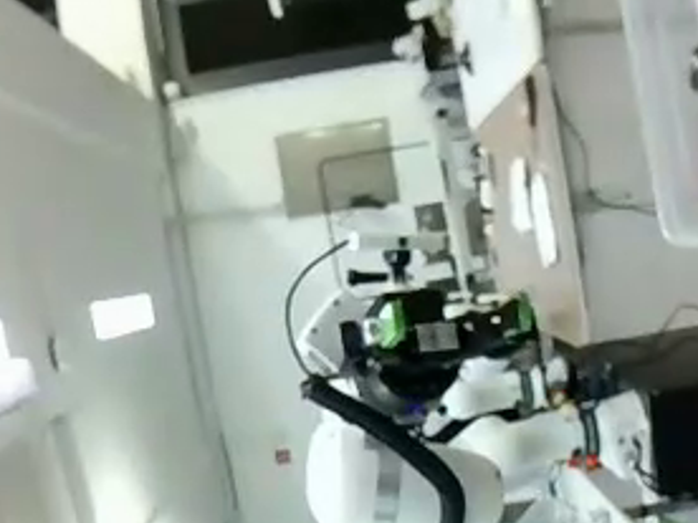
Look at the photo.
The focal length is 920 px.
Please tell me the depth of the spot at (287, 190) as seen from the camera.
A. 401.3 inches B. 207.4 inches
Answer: B
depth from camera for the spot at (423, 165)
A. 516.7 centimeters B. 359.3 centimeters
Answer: A
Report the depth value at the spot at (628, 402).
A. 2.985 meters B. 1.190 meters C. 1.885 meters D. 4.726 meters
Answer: C
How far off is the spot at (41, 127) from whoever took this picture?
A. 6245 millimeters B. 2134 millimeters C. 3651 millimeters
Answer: C
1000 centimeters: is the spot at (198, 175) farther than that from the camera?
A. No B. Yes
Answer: A
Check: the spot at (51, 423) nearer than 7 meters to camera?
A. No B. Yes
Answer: B
